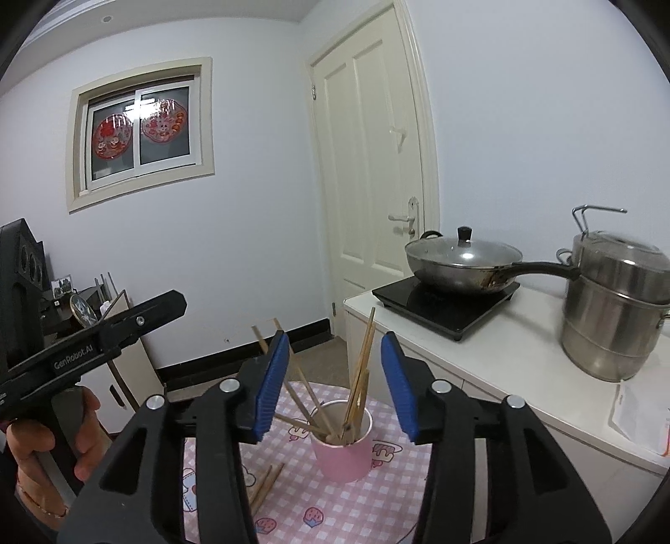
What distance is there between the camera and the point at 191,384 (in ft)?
4.82

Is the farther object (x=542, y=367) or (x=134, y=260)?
(x=134, y=260)

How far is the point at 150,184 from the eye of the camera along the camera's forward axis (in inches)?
47.04

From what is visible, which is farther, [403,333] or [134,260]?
[134,260]

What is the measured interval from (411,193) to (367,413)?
36.86 inches

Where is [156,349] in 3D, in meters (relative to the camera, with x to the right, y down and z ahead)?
(-1.186, 0.514, 1.393)

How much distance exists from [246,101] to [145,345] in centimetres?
173.6

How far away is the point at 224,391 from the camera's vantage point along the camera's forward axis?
0.08 m

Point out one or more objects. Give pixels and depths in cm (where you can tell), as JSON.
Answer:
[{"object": "white counter", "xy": [524, 356], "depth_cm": 38.4}, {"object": "pink checked tablecloth", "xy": [335, 513]}, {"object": "pink cup", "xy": [344, 450], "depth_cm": 24.6}, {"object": "steel steamer pot", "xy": [616, 310]}, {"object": "lidded wok", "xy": [461, 260]}]

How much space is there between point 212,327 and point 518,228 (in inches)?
68.37

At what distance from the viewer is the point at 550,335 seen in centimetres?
41.5

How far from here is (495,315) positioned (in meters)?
0.55

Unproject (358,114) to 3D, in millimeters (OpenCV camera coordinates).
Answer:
(129, -827, 1165)

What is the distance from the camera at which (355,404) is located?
0.31 m

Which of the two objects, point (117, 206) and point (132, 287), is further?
point (132, 287)

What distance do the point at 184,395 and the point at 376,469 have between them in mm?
1578

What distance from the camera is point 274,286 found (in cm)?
173.7

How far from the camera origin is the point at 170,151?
125.9 centimetres
